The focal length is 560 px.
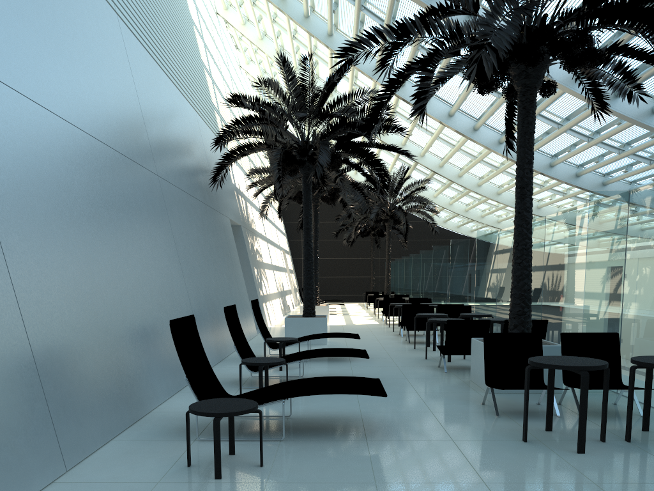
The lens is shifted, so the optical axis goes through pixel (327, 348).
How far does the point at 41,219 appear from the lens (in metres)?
4.93

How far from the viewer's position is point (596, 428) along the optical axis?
5737mm

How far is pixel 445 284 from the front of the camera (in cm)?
1857

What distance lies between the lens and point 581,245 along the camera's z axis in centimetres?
854

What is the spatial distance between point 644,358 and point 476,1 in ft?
16.6

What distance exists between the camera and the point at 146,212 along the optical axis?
26.3 ft

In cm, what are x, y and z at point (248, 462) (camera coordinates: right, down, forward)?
(-66, 95, 467)

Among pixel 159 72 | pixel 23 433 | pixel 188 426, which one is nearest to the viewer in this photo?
pixel 23 433

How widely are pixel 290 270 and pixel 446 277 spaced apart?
56.2 feet

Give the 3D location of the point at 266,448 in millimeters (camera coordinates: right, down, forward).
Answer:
(-549, 902, 5067)

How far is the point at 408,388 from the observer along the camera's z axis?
7866 mm

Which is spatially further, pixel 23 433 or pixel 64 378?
pixel 64 378

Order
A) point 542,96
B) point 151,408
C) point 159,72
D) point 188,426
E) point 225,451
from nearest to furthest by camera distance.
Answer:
point 188,426, point 225,451, point 151,408, point 542,96, point 159,72

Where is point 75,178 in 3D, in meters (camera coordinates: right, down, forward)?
(-2.64, -1.78, 5.83)

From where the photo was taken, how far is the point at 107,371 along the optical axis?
558 cm

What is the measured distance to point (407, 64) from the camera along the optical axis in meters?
8.28

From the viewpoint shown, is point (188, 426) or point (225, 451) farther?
point (225, 451)

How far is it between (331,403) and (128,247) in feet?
10.5

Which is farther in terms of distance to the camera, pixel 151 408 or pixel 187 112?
pixel 187 112

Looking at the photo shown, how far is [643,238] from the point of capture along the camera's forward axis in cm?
683

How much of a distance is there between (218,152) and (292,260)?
21.6 meters

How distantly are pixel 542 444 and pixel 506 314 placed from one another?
24.7 feet

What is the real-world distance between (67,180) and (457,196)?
1019 inches
